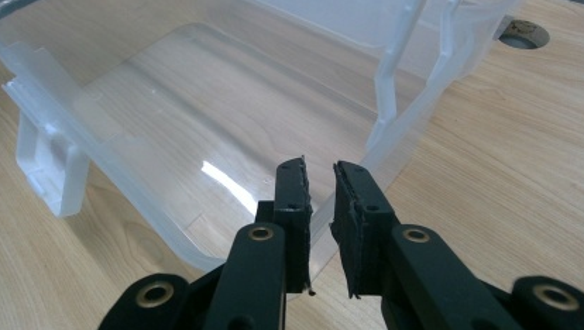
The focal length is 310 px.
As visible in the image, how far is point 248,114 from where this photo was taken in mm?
277

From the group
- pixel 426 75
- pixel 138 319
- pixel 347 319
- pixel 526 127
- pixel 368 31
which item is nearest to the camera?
pixel 138 319

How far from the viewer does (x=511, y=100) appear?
10.35 inches

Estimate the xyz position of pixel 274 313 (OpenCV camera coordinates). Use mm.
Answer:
(-3, 24, 50)

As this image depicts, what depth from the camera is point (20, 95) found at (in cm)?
16.5

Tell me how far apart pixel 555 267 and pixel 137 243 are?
10.75 inches

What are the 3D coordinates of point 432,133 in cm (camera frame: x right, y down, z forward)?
(11.5, -2.6, 25.0)

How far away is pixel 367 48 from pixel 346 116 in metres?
0.10

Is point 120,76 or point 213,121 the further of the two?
point 120,76

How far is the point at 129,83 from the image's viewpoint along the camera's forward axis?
0.32 m

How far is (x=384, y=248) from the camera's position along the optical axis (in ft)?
0.25

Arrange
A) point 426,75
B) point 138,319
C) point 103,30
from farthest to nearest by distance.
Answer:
point 103,30 → point 426,75 → point 138,319

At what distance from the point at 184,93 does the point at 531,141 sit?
30.4 cm

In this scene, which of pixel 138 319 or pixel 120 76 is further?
pixel 120 76

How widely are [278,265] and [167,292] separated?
2.2cm

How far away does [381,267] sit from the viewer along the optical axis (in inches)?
3.05

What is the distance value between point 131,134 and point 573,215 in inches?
13.62

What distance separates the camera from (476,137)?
24.4 cm

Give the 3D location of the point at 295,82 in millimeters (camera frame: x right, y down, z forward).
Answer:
(3, -80, 297)

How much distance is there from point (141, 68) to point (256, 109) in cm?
14.7

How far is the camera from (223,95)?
0.29 meters

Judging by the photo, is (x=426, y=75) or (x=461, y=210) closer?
(x=461, y=210)

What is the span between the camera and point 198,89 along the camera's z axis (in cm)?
30.3
